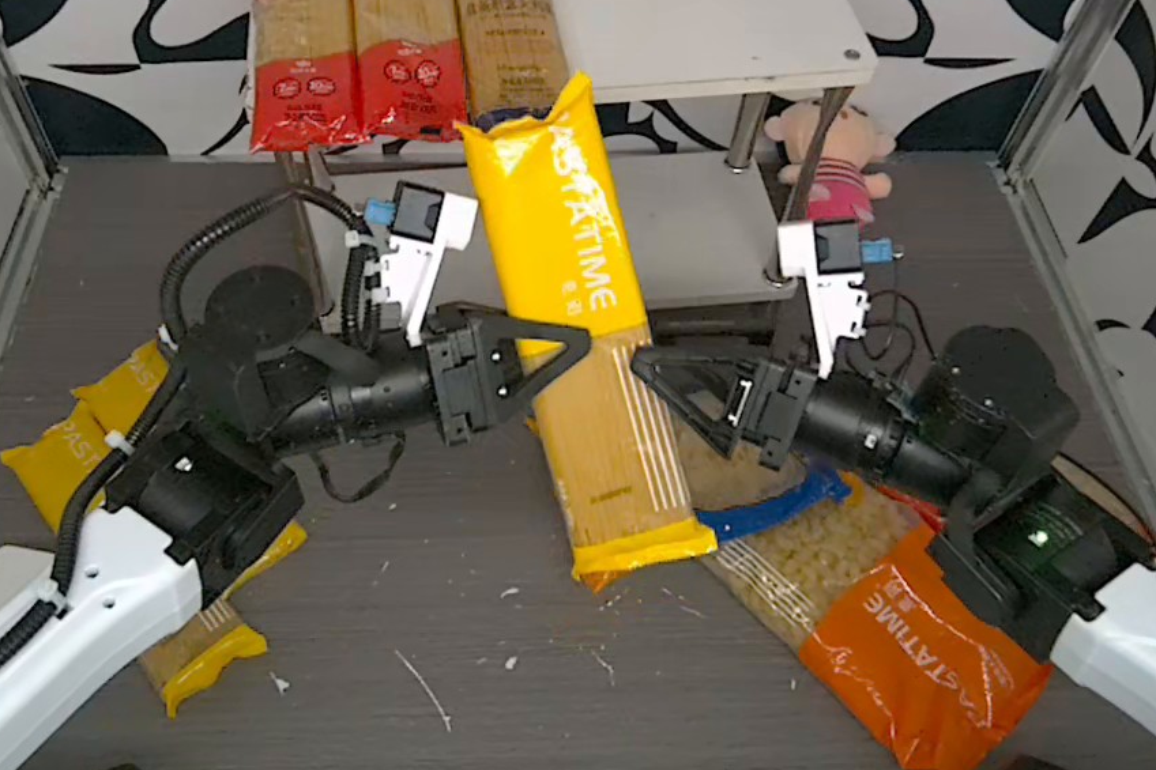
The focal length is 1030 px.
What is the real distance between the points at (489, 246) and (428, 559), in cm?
41.9
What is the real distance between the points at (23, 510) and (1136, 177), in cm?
115.8
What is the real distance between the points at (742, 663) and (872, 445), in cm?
36.1
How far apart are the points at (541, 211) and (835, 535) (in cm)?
46.4
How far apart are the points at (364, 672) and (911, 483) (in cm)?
48.7
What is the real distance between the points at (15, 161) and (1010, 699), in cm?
117.2
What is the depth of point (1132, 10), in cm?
108.9
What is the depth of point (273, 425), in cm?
54.4
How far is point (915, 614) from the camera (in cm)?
84.7
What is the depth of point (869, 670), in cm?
83.0
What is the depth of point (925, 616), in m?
0.845
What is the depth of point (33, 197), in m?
1.282
